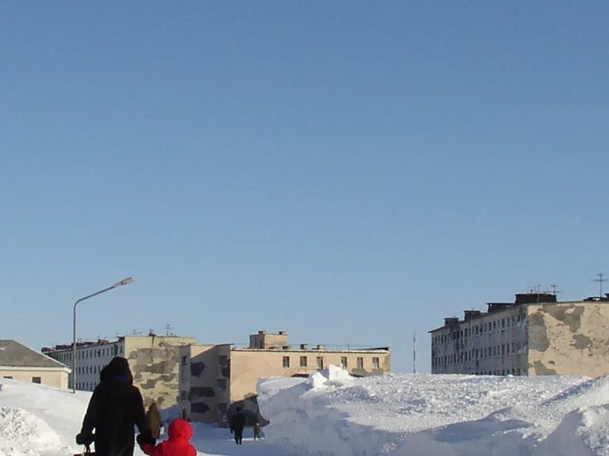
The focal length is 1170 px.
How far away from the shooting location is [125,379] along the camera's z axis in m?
12.1

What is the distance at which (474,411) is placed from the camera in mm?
39081

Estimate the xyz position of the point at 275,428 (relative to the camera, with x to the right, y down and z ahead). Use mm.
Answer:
(-1415, 9624, 55751)

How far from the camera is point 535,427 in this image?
2643 cm

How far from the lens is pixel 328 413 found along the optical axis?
44.1 m

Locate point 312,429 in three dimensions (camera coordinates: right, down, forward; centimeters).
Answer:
(29, 753, 4355)

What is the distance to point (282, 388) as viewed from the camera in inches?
2581

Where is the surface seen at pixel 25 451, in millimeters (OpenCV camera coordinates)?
(-5542, 4451, 22774)

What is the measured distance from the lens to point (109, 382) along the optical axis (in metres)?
12.3

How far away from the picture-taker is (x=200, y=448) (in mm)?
45995

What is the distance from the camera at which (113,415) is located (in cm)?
1206

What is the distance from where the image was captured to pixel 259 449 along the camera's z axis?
4365cm
